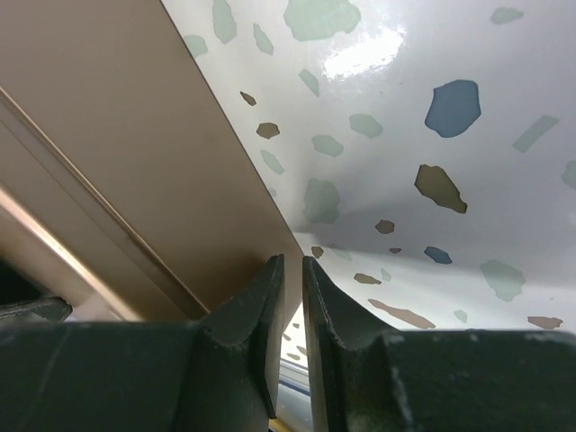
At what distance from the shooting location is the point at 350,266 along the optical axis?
6.23 inches

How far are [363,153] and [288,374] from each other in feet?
1.03

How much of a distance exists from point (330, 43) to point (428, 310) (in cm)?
11.6

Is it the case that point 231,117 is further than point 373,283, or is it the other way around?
point 373,283

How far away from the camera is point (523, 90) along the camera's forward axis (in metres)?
0.07

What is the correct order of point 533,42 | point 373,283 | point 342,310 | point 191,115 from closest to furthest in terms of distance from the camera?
point 533,42 → point 342,310 → point 191,115 → point 373,283

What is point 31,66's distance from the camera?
0.08 m

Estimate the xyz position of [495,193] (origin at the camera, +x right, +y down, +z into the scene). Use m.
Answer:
(0.054, -0.008, 0.095)

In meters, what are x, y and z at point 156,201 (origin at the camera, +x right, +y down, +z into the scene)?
(-0.043, -0.006, 0.109)

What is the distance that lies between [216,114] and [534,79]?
0.306ft

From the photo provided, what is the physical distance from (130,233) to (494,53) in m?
0.10

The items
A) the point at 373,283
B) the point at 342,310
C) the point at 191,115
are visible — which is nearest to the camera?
the point at 342,310

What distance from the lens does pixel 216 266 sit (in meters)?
0.13

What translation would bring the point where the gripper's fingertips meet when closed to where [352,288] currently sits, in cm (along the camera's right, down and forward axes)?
(2.9, 1.4, 2.2)

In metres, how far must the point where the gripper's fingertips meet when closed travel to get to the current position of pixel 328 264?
0.02

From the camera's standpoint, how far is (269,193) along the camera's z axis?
5.85 inches

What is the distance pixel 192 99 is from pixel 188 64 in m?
0.01

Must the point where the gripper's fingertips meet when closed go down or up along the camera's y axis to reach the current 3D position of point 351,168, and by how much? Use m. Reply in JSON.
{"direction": "up", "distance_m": 0.035}

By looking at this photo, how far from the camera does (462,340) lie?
1.29 inches

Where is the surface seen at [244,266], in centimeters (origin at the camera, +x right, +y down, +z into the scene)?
(-2.0, 1.8, 13.9)

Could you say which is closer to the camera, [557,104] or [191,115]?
[557,104]

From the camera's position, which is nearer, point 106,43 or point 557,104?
point 557,104

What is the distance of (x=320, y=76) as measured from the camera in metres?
0.10

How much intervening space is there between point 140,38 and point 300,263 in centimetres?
11.0

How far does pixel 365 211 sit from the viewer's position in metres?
0.13

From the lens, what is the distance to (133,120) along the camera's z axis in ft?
0.34

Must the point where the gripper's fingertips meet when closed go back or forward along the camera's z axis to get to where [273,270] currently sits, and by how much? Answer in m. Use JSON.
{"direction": "back", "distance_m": 0.022}
